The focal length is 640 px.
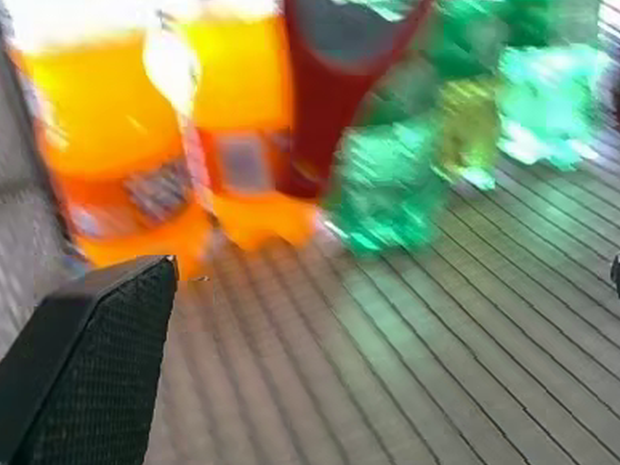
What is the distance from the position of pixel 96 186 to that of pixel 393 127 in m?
0.131

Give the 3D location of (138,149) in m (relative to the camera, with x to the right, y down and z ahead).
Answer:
(-0.074, -0.036, 0.279)

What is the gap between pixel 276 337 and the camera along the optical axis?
277 mm

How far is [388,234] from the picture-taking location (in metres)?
0.312

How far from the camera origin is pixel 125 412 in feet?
0.261

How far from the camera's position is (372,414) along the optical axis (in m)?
0.230

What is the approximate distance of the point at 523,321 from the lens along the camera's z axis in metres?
0.264

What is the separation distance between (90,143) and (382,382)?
0.519 feet

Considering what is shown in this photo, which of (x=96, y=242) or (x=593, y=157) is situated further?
(x=593, y=157)

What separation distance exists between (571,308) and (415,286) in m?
0.071

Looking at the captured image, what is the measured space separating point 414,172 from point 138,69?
0.129 meters

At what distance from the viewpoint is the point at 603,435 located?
203mm

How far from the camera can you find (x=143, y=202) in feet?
0.932

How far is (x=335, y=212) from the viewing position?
0.316 m

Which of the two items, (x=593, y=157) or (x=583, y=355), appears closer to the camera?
(x=583, y=355)

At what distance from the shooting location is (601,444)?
0.200 metres

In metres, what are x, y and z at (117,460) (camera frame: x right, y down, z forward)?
(-0.023, 0.028, 0.077)

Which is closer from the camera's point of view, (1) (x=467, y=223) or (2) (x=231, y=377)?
(2) (x=231, y=377)

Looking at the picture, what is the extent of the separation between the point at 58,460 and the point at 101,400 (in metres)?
0.010

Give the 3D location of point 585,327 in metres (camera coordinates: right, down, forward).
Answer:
(0.114, 0.039, 0.253)

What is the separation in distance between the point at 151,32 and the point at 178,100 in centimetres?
3.2
